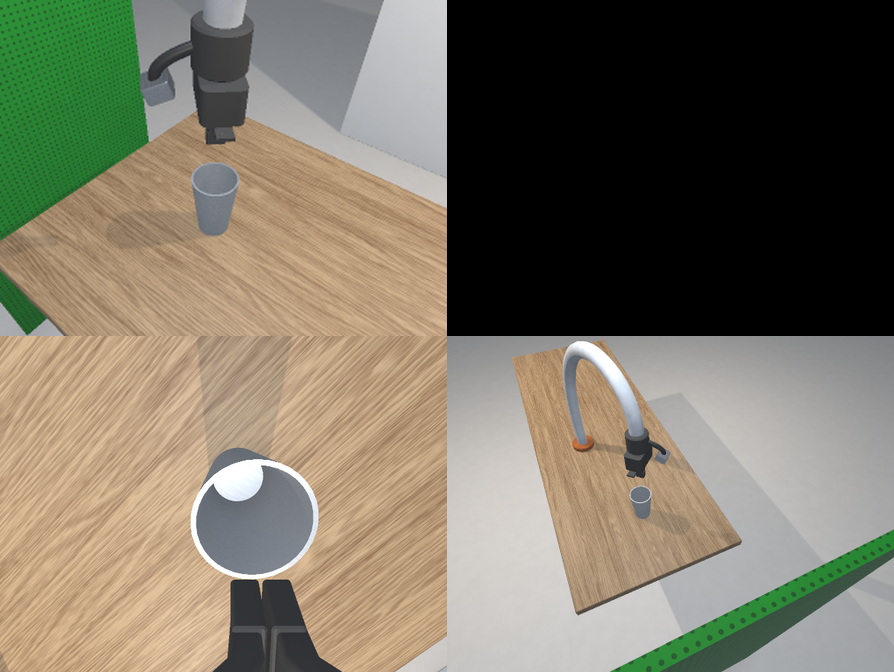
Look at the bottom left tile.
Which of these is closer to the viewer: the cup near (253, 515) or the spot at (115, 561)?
The cup near (253, 515)

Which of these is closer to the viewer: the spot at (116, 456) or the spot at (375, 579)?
The spot at (116, 456)

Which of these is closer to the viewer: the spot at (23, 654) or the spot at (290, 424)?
The spot at (290, 424)

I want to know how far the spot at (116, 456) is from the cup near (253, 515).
5.0 inches

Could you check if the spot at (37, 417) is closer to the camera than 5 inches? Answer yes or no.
No

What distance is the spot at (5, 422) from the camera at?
10.0 inches

